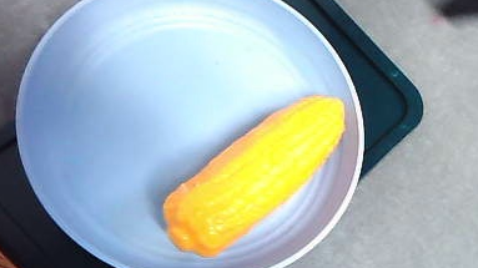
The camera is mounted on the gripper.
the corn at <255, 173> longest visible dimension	14.2 centimeters
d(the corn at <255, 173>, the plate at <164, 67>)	10.6 centimeters
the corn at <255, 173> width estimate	4.8 centimeters
